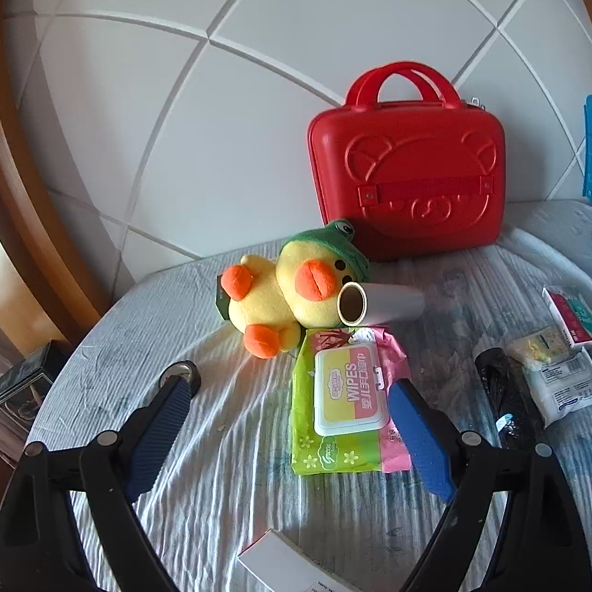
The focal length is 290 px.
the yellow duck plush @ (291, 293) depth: 31 cm
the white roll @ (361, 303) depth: 29 cm
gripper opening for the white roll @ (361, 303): 4 cm
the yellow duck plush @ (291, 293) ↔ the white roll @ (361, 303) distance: 8 cm
